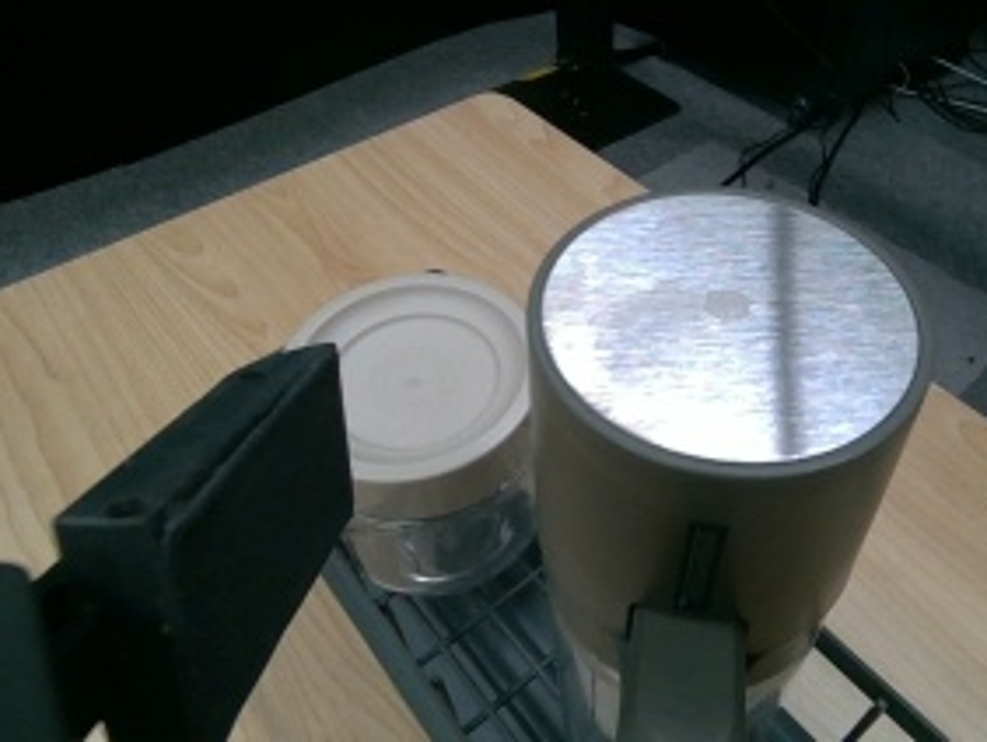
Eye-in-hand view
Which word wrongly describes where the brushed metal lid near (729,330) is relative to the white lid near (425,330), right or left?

Left.

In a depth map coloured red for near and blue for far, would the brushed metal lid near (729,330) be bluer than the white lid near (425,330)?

No.

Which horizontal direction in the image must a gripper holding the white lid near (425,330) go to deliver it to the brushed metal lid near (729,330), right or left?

Right.

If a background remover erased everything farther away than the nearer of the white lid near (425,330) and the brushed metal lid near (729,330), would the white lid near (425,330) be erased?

Yes.

